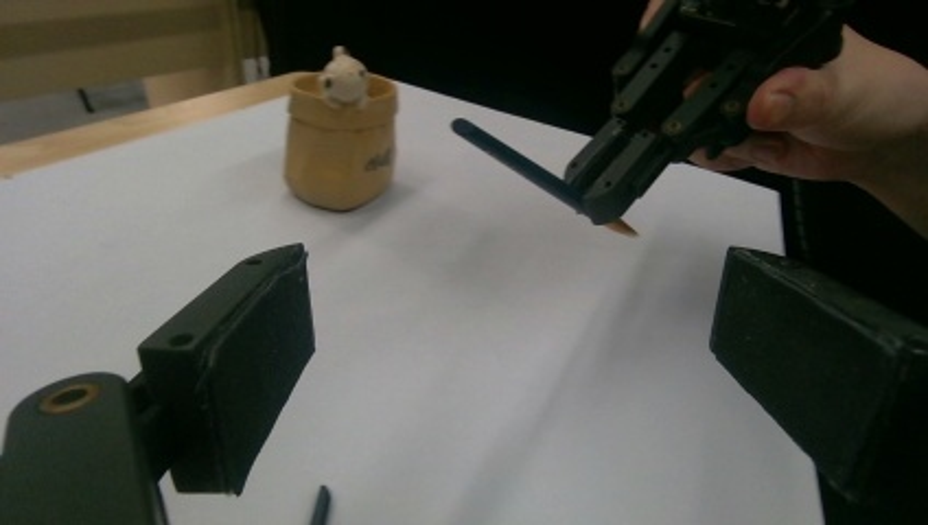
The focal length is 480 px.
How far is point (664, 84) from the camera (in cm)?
21.5
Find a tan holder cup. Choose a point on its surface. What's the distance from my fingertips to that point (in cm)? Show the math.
Where the fingertips would meet: pixel (506, 270), depth: about 11.2 cm
Tan holder cup: pixel (340, 160), depth: about 31.5 cm
Ahead = object depth - fingertip depth = 31.5 - 11.2 = 20.3 cm
Right of the fingertips: about -9.2 cm
Down from the fingertips: about -7.0 cm
Total distance = sqrt(ahead^2 + right^2 + down^2) = sqrt(20.3^2 + (-9.2)^2 + (-7.0)^2) = 23.4 cm
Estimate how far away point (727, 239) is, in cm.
37.6
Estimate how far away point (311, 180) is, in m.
0.322
